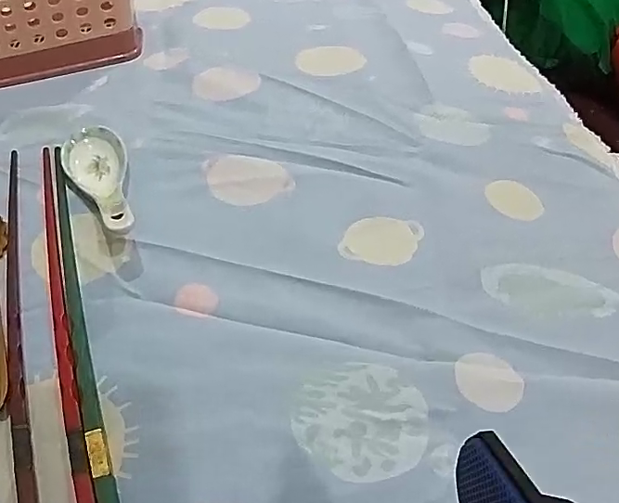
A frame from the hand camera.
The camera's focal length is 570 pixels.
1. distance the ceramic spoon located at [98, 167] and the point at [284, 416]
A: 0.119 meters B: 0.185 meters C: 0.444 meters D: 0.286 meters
B
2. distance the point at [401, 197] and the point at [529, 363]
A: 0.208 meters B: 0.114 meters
B
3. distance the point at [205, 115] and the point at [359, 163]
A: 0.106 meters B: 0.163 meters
A
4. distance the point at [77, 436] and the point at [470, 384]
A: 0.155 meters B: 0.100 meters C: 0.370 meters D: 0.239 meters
A
